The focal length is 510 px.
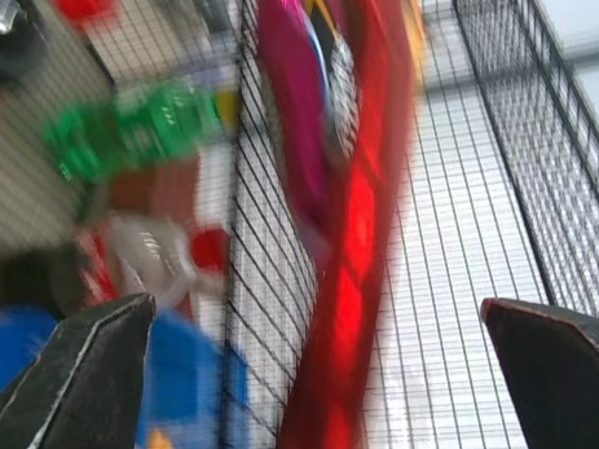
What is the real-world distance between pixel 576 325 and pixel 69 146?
40.0cm

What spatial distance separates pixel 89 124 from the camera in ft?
1.295

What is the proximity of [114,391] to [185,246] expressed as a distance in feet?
0.813

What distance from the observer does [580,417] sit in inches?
2.93

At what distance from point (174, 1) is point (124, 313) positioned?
667 mm

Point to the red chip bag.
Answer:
(357,258)

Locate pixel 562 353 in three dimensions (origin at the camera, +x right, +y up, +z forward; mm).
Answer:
(41, -20, 80)

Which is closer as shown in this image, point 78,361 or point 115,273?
point 78,361

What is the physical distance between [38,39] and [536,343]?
0.727 ft

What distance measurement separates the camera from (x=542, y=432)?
8.4 centimetres

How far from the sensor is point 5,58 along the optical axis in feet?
0.695

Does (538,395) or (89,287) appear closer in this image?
(538,395)

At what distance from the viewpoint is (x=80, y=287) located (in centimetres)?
30.4

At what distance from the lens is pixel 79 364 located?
0.221 feet

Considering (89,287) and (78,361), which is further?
(89,287)

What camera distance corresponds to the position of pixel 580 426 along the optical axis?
74 mm

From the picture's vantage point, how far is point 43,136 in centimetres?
40.2

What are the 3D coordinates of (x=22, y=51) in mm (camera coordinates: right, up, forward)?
(-117, 73, 214)
